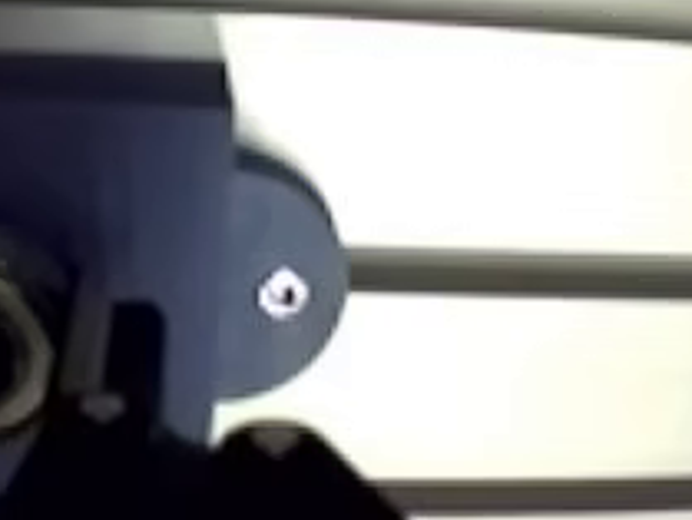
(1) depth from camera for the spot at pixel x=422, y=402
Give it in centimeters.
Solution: 24.1
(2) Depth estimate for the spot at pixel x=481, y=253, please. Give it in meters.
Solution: 0.235
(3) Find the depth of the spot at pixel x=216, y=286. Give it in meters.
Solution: 0.197
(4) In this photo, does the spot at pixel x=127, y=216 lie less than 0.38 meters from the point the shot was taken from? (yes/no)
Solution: Yes.
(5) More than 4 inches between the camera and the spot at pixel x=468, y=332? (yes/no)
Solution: Yes.
